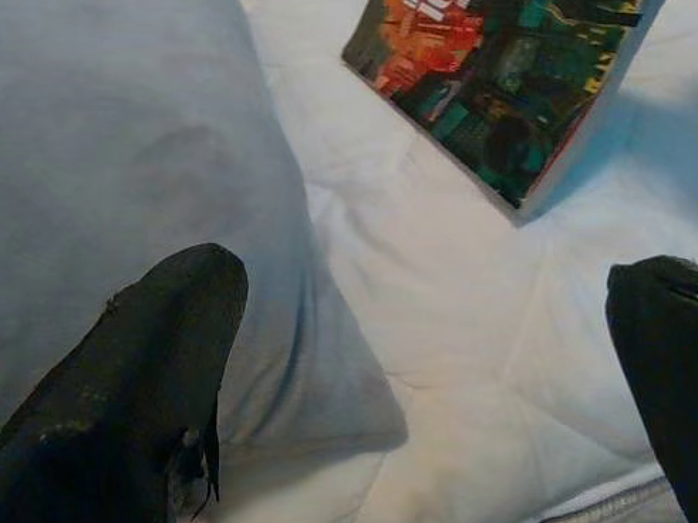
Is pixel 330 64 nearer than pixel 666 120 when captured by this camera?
No

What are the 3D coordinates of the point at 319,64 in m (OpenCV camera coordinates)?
(-0.022, -0.141, 0.414)

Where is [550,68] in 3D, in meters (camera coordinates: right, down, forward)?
(0.095, -0.090, 0.265)

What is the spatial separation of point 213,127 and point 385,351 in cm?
13.3

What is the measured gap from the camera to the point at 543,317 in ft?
0.891

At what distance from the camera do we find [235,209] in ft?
0.632

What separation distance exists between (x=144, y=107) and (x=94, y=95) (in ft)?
0.048

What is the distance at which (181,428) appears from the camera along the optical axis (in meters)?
0.077

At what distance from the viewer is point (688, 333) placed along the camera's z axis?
7.7cm

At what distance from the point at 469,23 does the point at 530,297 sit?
15.2cm

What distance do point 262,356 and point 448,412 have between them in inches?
4.10

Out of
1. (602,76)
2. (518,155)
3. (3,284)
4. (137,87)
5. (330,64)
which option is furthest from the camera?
(330,64)

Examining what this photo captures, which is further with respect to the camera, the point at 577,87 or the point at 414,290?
the point at 414,290

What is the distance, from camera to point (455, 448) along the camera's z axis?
0.854 ft

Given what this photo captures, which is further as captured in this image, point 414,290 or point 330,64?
point 330,64

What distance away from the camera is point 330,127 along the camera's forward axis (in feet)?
1.209

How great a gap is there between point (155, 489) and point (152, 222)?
11.5cm

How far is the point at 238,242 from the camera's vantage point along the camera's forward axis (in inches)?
7.47

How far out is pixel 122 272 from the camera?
16.6cm

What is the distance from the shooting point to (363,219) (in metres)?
0.320

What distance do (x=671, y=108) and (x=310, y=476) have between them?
0.892 feet

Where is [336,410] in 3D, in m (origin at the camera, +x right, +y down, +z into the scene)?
(-0.005, 0.060, 0.240)

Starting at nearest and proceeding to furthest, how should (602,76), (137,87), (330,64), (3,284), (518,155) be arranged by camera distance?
1. (3,284)
2. (137,87)
3. (602,76)
4. (518,155)
5. (330,64)
